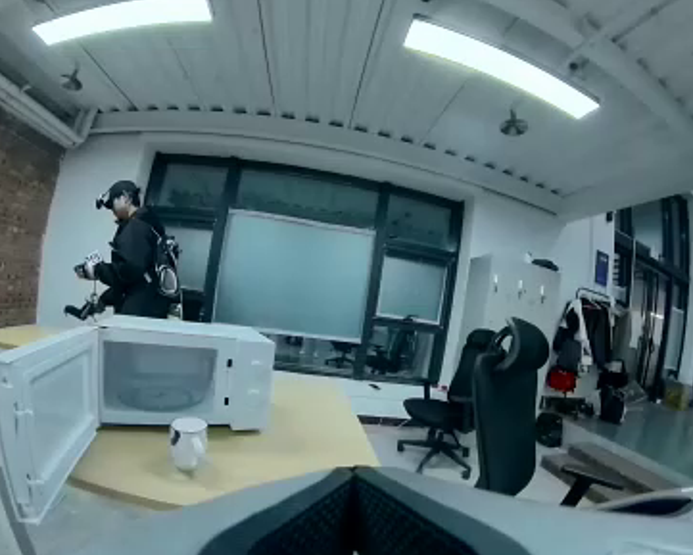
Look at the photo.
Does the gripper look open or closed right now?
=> The gripper looks closed, with its dark jaws meeting near the bottom of the view.
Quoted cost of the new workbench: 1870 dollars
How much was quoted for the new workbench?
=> 1870 dollars
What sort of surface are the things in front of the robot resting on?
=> A light wood-coloured tabletop
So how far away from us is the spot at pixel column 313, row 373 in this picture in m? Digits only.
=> 2.92
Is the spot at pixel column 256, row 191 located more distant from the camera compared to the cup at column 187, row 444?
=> yes
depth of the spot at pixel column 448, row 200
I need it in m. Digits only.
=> 3.37
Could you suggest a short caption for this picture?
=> A wide-angle view of an office-like room with an open microwave and a mug on a table.
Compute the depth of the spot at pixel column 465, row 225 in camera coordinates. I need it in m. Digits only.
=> 3.20
